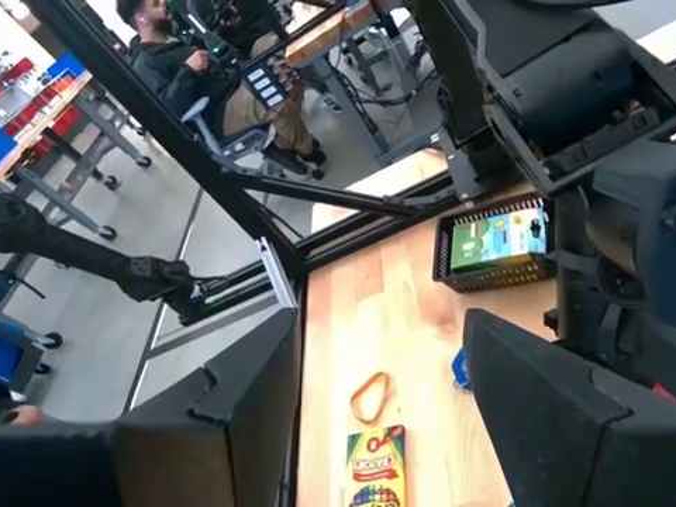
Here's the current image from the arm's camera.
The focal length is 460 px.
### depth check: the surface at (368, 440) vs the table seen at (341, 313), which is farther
The table seen at (341, 313)

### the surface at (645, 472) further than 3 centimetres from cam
Yes

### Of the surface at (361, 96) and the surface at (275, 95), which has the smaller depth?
The surface at (275, 95)

